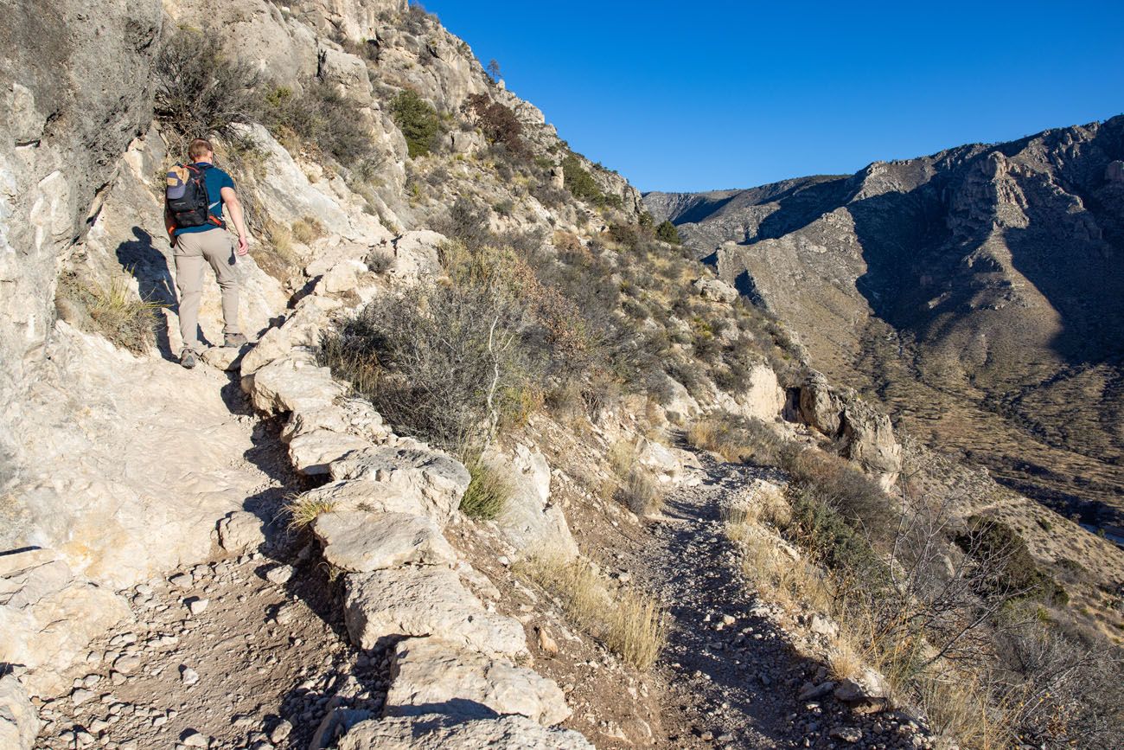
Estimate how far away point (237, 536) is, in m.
3.23
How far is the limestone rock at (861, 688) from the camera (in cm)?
362.1
